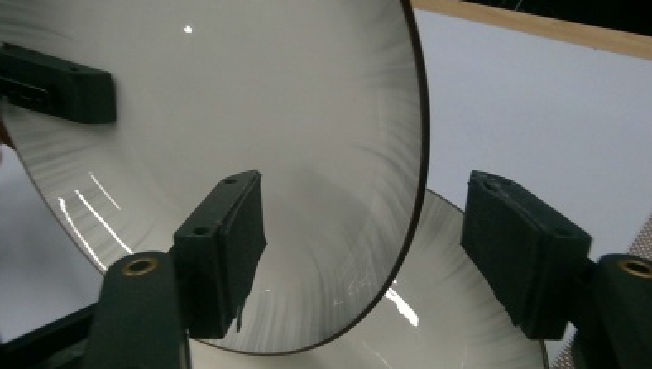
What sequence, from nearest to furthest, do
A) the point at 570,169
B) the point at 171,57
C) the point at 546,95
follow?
the point at 171,57 < the point at 570,169 < the point at 546,95

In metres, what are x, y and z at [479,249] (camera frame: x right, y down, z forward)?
(0.041, 0.017, 0.094)

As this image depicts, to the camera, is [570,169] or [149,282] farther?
[570,169]

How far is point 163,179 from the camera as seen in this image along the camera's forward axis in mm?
172

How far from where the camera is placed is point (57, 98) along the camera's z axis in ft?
0.478

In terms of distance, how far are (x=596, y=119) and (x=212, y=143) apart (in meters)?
0.271

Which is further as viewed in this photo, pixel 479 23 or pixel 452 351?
pixel 479 23

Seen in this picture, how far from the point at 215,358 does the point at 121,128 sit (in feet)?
0.379

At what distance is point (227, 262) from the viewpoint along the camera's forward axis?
0.075m

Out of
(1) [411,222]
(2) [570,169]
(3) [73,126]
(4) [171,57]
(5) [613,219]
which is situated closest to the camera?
(1) [411,222]

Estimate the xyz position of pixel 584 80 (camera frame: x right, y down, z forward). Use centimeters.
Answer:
(21.9, -8.8, 29.7)

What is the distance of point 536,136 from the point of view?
0.842 feet

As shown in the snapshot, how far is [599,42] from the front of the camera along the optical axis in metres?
0.345

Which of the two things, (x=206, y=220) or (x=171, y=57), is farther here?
(x=171, y=57)

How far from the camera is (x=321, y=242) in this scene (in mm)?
136

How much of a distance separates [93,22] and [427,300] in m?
0.186

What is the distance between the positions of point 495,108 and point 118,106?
26.3 centimetres

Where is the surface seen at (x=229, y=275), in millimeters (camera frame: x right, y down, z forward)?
(-20, 19, 75)

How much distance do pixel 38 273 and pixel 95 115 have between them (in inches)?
5.20

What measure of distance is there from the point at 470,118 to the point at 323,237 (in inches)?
7.89

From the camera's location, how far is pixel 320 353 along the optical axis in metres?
0.166

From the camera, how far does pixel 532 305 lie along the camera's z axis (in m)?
0.074

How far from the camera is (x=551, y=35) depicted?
0.369 meters
